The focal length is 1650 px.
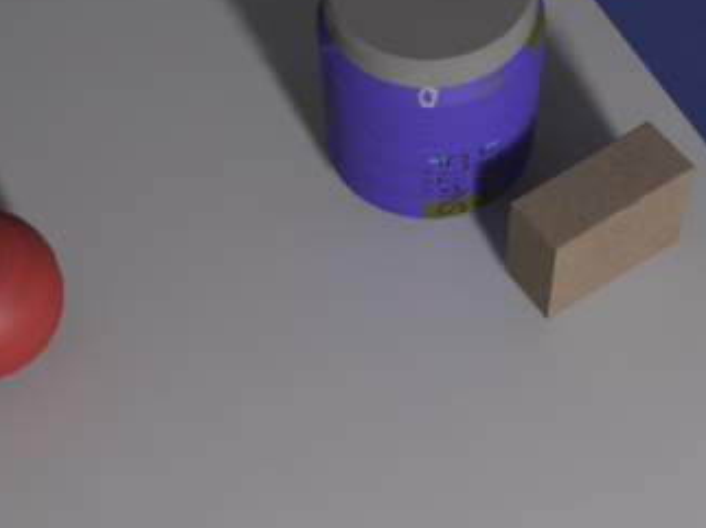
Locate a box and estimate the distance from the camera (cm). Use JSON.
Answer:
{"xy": [597, 220], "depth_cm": 58.7}

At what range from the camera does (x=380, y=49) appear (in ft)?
1.867

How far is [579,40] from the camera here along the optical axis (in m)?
0.691

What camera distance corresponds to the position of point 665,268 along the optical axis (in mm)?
634

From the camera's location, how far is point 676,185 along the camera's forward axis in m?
0.598

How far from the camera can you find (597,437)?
0.599 meters

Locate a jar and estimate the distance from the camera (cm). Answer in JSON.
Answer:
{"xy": [430, 60], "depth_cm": 56.6}

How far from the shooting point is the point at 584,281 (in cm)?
61.6

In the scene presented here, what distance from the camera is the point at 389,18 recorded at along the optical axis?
57.6 cm

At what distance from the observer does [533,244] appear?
0.596 metres
